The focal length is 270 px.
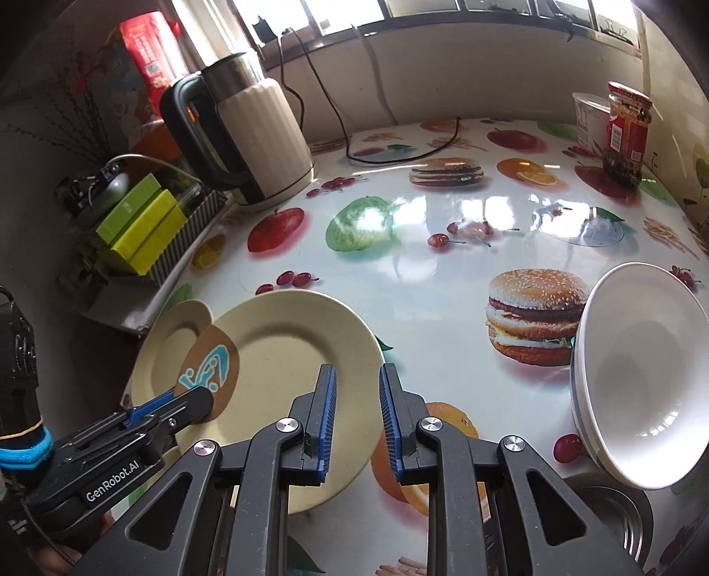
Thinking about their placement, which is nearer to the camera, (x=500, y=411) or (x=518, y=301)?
(x=500, y=411)

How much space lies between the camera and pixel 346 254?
0.855ft

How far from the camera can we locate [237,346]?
17.9cm

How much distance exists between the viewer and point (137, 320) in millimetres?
345

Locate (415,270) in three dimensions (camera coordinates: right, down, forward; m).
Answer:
(0.051, -0.026, 0.224)

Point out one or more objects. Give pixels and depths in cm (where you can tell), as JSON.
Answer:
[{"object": "cream kettle", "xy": [257, 142], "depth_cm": 30.4}, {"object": "metal bowl", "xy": [621, 514]}, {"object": "white tub", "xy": [590, 120]}, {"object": "red jar", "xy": [627, 133]}]

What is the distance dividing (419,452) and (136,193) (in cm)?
54.7

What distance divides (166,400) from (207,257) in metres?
0.259

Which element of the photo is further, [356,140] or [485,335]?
[356,140]

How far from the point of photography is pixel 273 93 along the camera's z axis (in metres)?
0.281

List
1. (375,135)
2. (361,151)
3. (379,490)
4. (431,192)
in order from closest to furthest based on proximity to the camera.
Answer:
(379,490)
(431,192)
(361,151)
(375,135)

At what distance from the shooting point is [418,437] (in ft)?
0.253

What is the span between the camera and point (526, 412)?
0.132 m

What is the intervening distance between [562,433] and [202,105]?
1.550 feet

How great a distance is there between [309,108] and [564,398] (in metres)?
0.622

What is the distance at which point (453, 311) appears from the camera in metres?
0.190

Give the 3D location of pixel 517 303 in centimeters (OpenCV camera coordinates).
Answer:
(12.0, 0.2, 17.5)

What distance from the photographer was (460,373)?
0.534 ft
